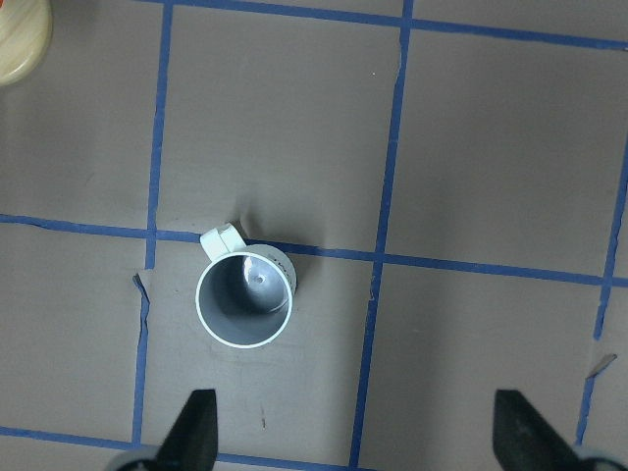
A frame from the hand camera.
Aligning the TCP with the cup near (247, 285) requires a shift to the left.
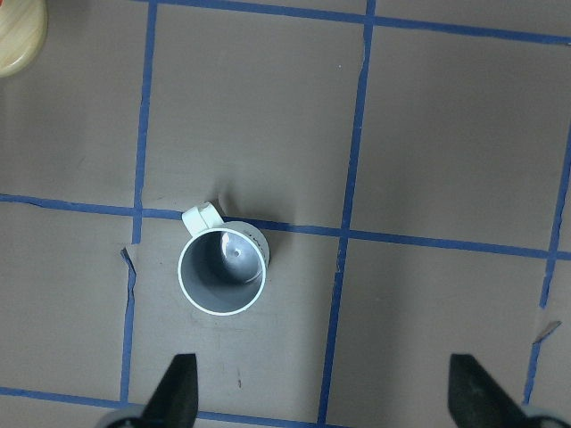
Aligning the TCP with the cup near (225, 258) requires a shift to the left.
